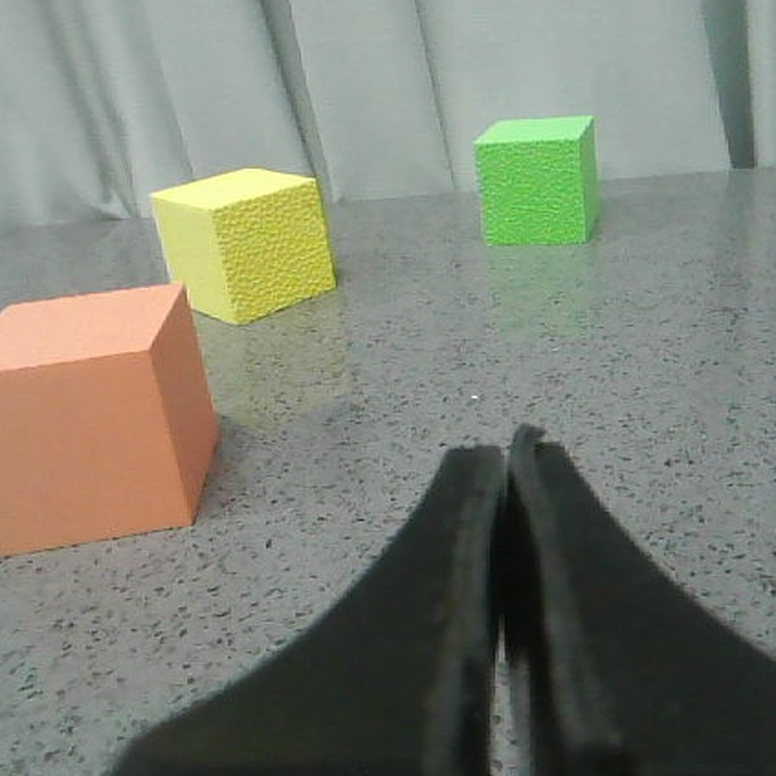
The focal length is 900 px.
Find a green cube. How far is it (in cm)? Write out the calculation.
Pixel: (534, 162)
Endpoints: (481, 185), (596, 178)
Apparent span = √((596 - 481)² + (185 - 178)²) = 115 px
Real span ≈ 6.8 cm
Depth = focal length · real span / apparent span = 900 · 6.8 / 115 = 53.2 cm
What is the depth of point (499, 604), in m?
0.106
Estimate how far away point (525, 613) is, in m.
0.094
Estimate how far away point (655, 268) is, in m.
0.461
